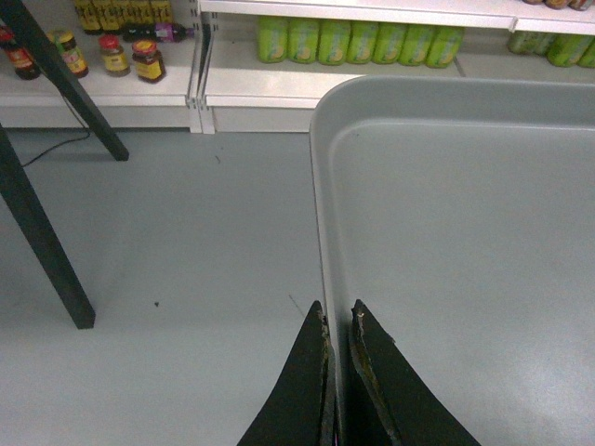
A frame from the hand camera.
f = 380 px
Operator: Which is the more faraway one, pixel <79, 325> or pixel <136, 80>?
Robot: pixel <136, 80>
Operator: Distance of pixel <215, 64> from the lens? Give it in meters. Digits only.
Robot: 1.244
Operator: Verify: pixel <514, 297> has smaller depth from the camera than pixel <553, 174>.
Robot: Yes
